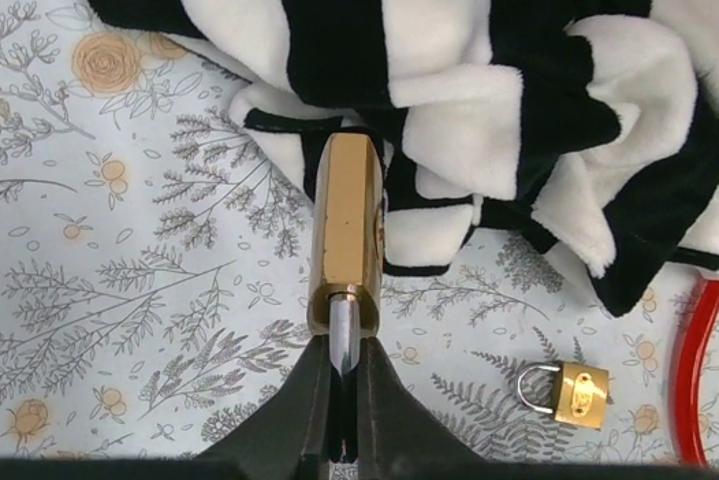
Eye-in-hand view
Prompt: Work out how long the brass padlock at (580,390) is. Use mm. No need to be exact. Tell me briefly.
Response: Roughly 54 mm.

Prompt: How far is the black-and-white garment at (559,66) from the brass padlock at (580,390) in mm? No need to be exact. Tell me briefly.
Response: ~192 mm

Prompt: What gripper opening do I need for the brass padlock at (580,390) in mm? No need to be exact. Tell me briefly.
Response: 35 mm, roughly.

